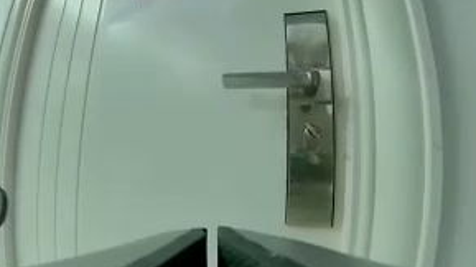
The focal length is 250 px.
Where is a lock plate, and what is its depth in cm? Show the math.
Pixel: (305, 122)
Endpoints: (287, 119), (333, 119)
Apparent span = 333 - 287 = 46 px
Physical span ≈ 6.8 cm
Distance = focal length · physical span / apparent span = 250 · 6.8 / 46 = 37.0 cm
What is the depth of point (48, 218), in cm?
53.6
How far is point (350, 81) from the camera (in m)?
0.324
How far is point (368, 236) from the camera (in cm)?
27.5
